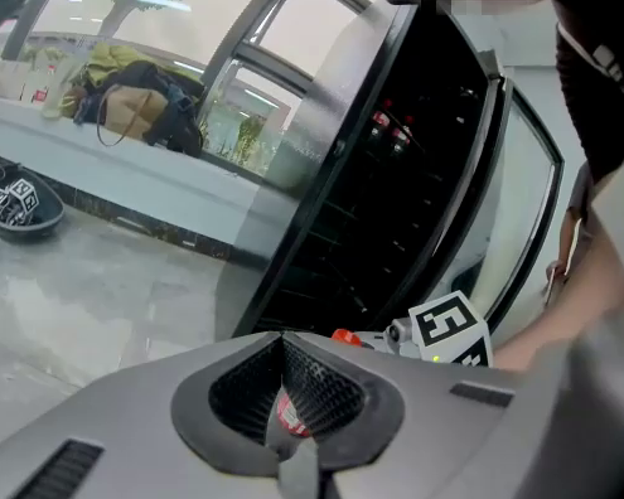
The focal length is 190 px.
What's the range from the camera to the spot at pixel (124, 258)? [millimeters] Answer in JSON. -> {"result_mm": 470}
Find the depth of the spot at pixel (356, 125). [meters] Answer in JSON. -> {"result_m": 0.248}
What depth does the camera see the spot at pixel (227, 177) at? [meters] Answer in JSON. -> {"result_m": 0.693}
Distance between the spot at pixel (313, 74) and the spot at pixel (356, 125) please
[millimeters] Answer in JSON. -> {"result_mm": 992}
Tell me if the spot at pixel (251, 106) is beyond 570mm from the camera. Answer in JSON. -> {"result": true}
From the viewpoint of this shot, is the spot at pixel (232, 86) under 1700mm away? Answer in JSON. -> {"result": true}
